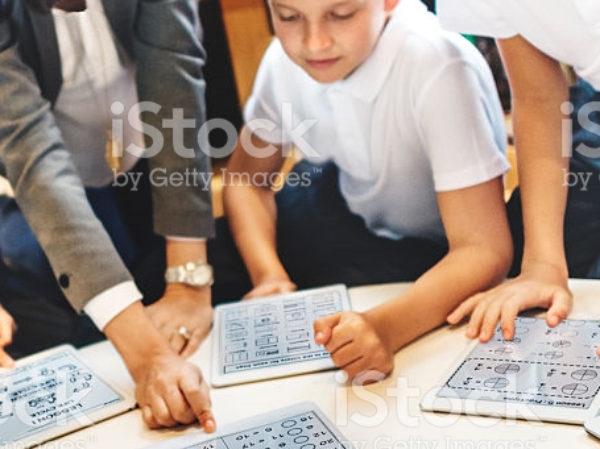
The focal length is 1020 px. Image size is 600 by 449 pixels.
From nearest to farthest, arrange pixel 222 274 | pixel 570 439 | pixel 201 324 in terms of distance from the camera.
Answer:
1. pixel 570 439
2. pixel 201 324
3. pixel 222 274

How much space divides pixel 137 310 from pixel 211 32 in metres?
0.89

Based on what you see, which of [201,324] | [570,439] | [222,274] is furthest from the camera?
[222,274]

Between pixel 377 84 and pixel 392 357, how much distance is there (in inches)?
20.6

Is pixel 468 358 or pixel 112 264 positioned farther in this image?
pixel 112 264

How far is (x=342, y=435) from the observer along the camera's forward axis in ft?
3.50

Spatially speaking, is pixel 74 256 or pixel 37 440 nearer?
pixel 37 440

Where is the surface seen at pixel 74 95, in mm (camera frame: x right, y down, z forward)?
(-380, -218, 1685)

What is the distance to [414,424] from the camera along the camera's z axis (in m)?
1.08

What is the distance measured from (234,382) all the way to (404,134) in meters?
0.57

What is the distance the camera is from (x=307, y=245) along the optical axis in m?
1.75

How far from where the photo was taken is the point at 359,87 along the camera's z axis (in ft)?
5.25

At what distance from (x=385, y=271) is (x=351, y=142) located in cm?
22

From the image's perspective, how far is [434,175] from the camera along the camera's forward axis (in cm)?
155

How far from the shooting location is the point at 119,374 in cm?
129

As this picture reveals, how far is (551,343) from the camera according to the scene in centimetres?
118

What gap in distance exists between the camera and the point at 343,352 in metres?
1.18

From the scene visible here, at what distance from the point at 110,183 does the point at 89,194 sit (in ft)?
0.14

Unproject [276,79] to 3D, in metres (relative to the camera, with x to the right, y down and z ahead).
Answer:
(-0.04, -0.25, 1.72)

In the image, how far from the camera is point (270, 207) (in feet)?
5.77

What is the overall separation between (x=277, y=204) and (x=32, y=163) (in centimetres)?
48

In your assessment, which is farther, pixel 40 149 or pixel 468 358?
pixel 40 149

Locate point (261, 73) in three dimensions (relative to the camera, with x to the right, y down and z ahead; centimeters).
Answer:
(-7, -26, 174)
